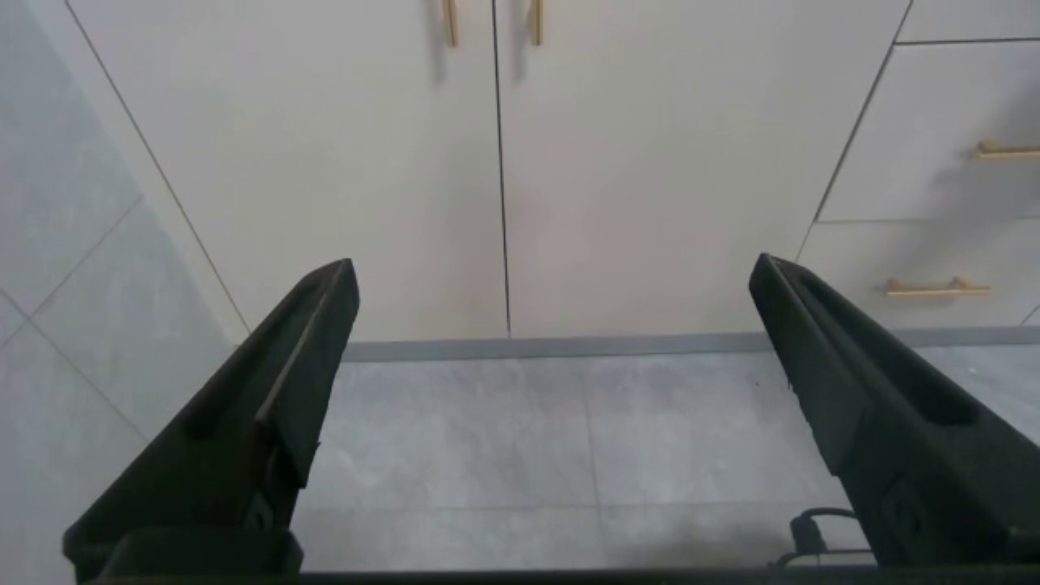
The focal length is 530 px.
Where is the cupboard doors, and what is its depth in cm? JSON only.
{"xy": [650, 147], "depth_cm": 64.1}
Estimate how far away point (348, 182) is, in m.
0.660
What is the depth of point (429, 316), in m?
0.844
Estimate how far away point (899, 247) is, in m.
0.777
